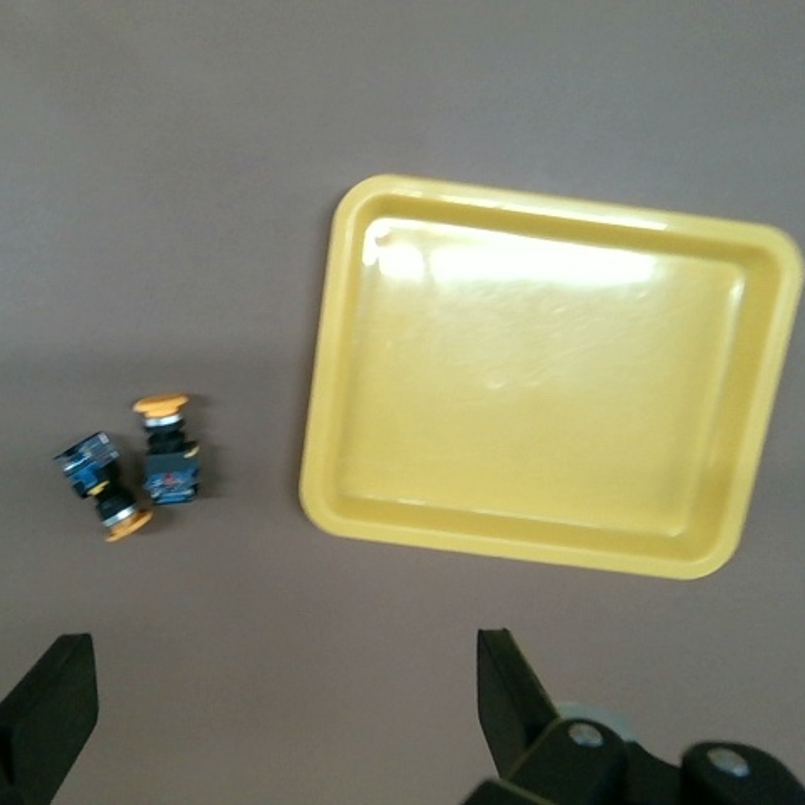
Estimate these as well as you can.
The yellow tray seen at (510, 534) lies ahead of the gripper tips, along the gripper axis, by 12.7in.
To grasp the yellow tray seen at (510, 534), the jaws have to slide right.
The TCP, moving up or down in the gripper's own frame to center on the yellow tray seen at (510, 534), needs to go 3.0in down.
